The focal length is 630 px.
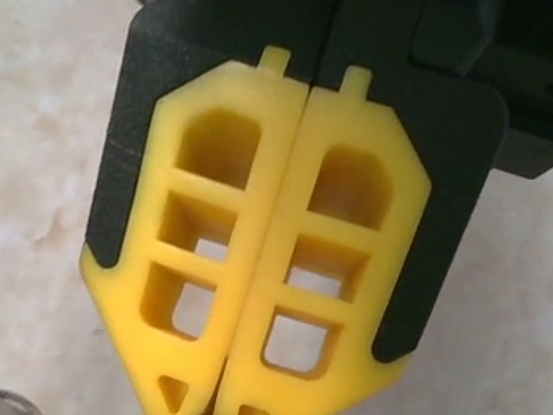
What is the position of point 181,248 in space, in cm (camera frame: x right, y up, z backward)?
(-1.5, -0.6, -9.5)

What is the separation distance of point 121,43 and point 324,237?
0.331 metres

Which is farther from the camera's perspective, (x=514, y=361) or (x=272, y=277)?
(x=514, y=361)

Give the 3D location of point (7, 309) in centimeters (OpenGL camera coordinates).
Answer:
(-13.9, -5.2, -31.3)

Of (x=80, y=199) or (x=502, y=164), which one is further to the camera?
(x=80, y=199)

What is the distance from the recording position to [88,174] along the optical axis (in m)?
0.350

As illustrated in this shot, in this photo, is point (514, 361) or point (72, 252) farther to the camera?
point (514, 361)

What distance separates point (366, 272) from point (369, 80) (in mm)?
25

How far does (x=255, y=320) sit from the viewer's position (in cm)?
8.8

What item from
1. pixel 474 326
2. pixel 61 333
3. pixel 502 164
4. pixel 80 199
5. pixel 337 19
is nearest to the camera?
pixel 337 19

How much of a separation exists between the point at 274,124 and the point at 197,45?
15mm

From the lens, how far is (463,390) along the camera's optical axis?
15.48 inches

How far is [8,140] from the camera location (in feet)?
1.117

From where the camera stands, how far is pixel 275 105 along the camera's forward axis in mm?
84

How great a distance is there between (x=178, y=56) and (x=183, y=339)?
4.0 cm

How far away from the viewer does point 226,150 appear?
9.3 cm

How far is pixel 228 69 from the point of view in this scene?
0.277 ft

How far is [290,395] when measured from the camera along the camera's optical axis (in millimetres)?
89

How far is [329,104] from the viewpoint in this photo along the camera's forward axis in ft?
0.274

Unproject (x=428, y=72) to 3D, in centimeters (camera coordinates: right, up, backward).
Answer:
(1.9, 1.7, -8.2)

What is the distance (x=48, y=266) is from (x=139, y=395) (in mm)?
256

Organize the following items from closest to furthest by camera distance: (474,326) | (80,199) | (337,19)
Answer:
(337,19) → (80,199) → (474,326)
